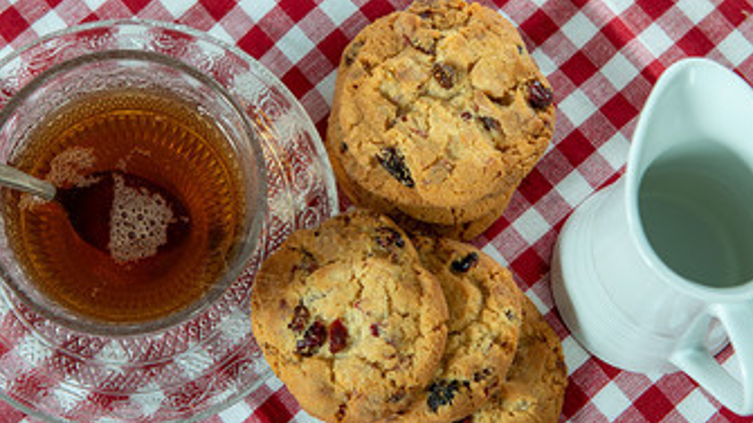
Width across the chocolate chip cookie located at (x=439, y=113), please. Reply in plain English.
From the image, the width of the chocolate chip cookie located at (x=439, y=113) is estimated at 7.1 cm.
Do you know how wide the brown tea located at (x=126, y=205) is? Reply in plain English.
The real width of the brown tea located at (x=126, y=205) is roughly 8.1 cm.
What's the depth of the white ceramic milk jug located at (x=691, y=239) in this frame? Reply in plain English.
The white ceramic milk jug located at (x=691, y=239) appears at a camera distance of 50.1 cm.
